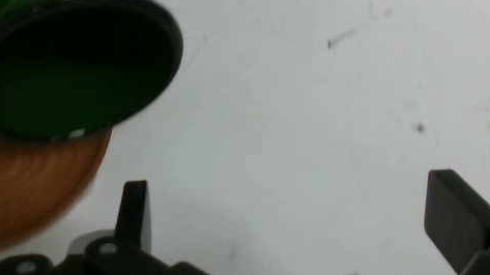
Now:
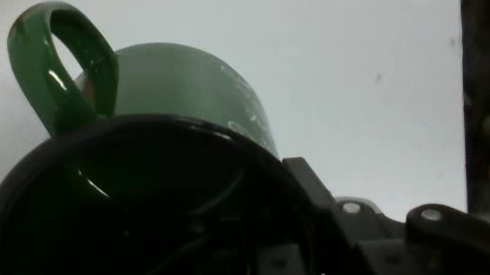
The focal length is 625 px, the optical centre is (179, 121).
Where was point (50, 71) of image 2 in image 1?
moved
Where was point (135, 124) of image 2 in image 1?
moved
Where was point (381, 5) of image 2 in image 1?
out of view
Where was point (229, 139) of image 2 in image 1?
moved
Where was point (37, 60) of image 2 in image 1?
moved
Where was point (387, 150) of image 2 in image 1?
out of view
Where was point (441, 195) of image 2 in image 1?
out of view
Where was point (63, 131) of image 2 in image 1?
moved
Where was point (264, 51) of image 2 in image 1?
out of view
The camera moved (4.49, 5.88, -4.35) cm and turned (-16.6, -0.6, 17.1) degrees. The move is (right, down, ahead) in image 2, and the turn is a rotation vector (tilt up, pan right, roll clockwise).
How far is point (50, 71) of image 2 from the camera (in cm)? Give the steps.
Same point in image 1: it moved, so can't triangulate
Estimated depth ≈ 14.6 cm
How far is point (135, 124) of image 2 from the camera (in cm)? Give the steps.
Same point in image 1: it moved, so can't triangulate
Estimated depth ≈ 14.5 cm
